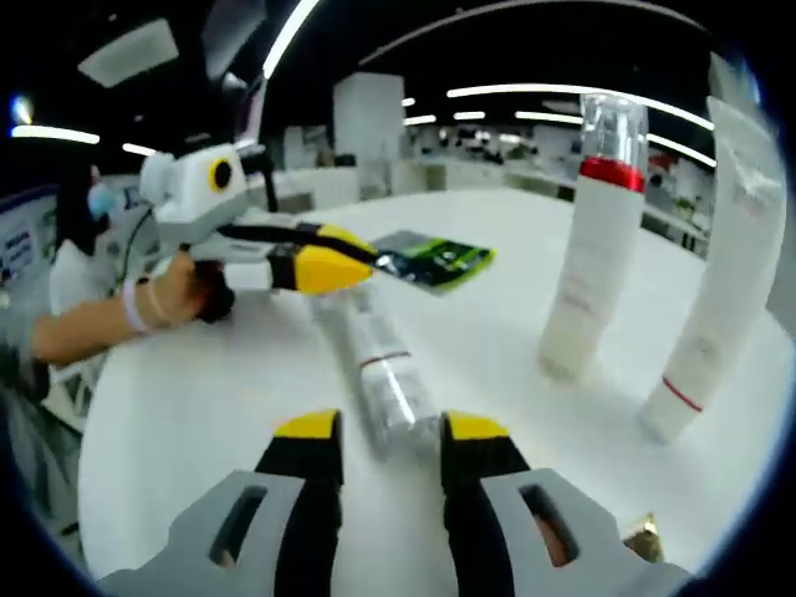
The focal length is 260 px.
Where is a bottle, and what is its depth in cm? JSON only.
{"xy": [402, 416], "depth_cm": 10.2}
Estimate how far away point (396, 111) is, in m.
3.545
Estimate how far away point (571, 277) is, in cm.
12.1
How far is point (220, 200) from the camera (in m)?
0.155
